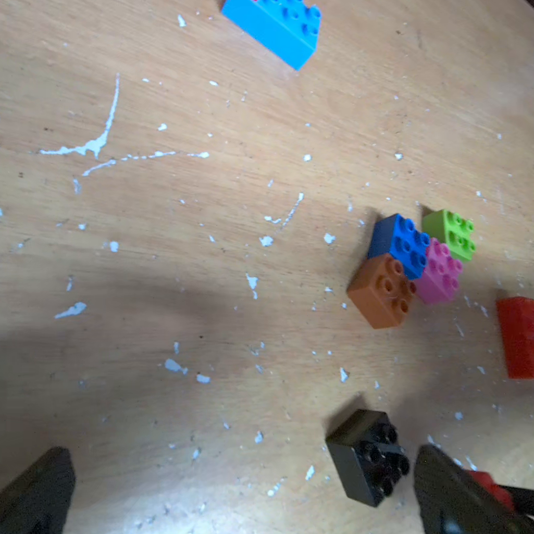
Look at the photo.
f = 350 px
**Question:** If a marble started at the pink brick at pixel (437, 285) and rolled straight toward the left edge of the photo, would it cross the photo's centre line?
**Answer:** yes

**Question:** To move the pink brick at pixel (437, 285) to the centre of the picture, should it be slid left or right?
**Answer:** left

